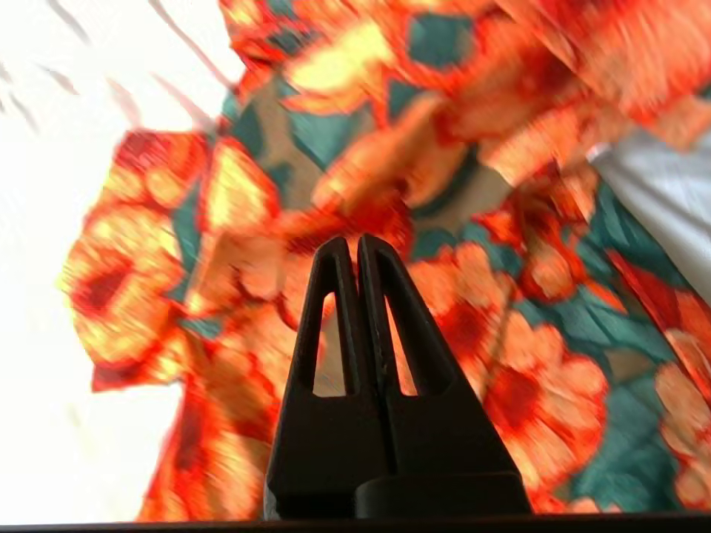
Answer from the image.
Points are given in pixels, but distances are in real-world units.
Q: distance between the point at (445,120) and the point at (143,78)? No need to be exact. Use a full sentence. The distance from the point at (445,120) to the point at (143,78) is 0.25m.
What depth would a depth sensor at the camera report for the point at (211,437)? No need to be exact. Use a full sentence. In camera coordinates, the point at (211,437) has a depth of 0.25m.
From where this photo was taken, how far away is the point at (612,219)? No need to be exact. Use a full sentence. From the viewpoint of this photo, the point at (612,219) is 0.31m away.
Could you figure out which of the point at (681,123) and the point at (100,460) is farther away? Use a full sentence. Comparing how far the point at (681,123) and the point at (100,460) are from the camera, the farther is the point at (100,460).
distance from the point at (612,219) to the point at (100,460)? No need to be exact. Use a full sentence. The direct distance between the point at (612,219) and the point at (100,460) works out to 0.34m.
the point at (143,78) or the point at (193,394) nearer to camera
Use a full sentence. Out of the point at (143,78) and the point at (193,394), closest to the camera is the point at (193,394).
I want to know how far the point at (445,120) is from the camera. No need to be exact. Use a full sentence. From the lens, the point at (445,120) is about 0.19m away.
